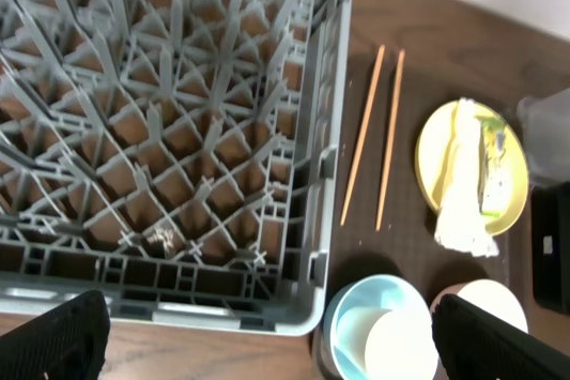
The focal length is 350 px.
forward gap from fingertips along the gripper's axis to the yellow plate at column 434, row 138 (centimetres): 37.8
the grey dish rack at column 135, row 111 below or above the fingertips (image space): above
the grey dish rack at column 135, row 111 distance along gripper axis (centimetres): 28.8
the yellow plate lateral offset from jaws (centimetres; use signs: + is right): 21.9
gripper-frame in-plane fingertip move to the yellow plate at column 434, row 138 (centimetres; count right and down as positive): 21.9, 7.4
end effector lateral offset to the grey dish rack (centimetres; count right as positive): -14.3
